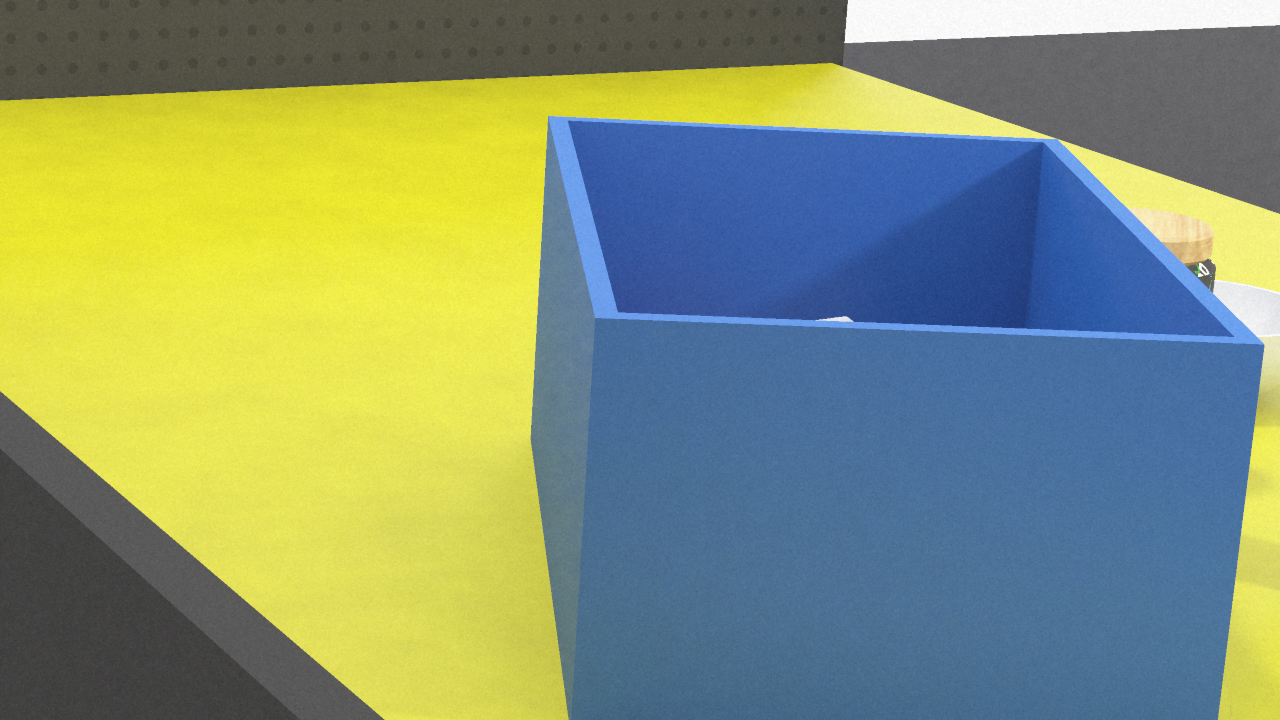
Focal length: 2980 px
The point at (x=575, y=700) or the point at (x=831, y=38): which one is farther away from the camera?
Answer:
point at (x=831, y=38)
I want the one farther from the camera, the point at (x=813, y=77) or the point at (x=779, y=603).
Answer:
point at (x=813, y=77)
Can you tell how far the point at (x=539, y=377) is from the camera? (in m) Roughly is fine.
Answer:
1.5
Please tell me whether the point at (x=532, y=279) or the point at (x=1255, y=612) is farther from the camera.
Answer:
point at (x=532, y=279)
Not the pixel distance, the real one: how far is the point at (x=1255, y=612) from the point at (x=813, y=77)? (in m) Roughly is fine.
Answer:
1.3
